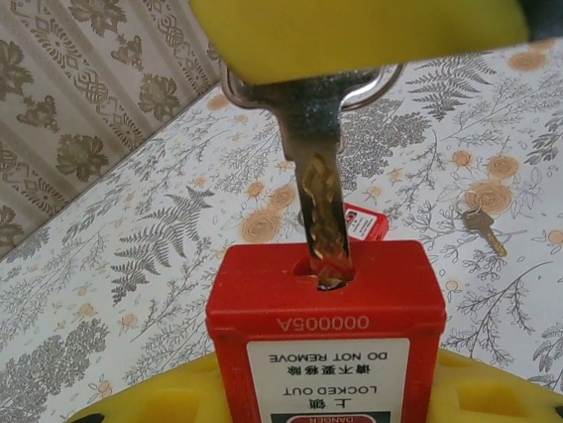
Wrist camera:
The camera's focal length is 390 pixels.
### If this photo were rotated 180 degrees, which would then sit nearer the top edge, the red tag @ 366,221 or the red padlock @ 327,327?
the red padlock

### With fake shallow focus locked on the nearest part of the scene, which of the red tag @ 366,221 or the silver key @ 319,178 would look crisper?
the silver key

